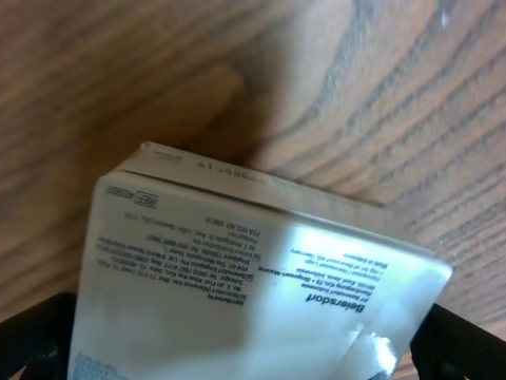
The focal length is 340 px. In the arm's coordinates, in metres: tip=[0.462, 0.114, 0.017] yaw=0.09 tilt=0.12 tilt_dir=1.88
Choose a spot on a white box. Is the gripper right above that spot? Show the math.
White box: pixel (256, 280)
Where the gripper would land: (241, 312)
Offset right in the picture ≈ 0.004 m
Offset up in the picture ≈ 0.020 m
Picture right, in the arm's axes = (cos(yaw), sin(yaw)) = (cos(0.09), sin(0.09)) = (0.996, 0.090)
Picture up, in the arm's axes = (-sin(yaw), cos(yaw)) = (-0.090, 0.996)
Move = offset right × picture right + offset up × picture up = 0.004 × (0.996, 0.090) + 0.020 × (-0.090, 0.996) = (0.002, 0.020) m
New position = tip + move = (0.462, 0.114) + (0.002, 0.020) = (0.464, 0.134) m
Length of the move = √(0.002² + 0.020²) = 0.02010 m
Lined up (within 0.02 m)? 0.02010 ≥ 0.02, so no
